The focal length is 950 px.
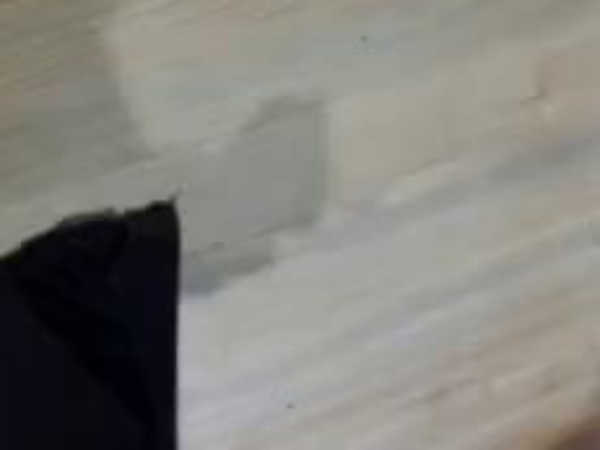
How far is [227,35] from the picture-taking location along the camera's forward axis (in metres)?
0.420

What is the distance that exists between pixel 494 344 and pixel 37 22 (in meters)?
0.282

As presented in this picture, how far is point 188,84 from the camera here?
1.368 feet

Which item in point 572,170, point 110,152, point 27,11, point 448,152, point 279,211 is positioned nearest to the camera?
point 27,11

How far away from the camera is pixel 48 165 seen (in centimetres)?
39.8

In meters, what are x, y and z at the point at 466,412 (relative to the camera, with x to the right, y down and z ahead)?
(0.083, 0.095, 0.506)

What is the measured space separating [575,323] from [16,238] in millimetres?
296

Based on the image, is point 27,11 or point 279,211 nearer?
point 27,11

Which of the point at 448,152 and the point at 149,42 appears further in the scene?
the point at 448,152

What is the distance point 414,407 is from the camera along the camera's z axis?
0.494 meters

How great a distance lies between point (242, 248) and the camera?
0.442 meters

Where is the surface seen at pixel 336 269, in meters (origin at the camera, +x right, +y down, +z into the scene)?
(0.016, 0.021, 0.463)

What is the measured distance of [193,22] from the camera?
413 millimetres

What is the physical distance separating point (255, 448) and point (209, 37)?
19.6 centimetres

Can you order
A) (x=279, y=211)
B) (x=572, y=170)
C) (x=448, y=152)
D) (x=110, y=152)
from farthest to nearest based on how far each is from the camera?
(x=572, y=170) > (x=448, y=152) > (x=279, y=211) > (x=110, y=152)

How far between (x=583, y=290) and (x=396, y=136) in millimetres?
139

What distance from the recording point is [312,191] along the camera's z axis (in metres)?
0.451

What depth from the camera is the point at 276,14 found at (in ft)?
1.404

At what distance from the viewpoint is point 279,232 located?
17.62 inches

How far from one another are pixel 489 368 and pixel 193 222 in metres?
0.180

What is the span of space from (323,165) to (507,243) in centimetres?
11.1

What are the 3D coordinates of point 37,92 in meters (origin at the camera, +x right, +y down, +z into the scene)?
(-0.112, -0.056, 0.391)

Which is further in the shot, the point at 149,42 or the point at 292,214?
the point at 292,214
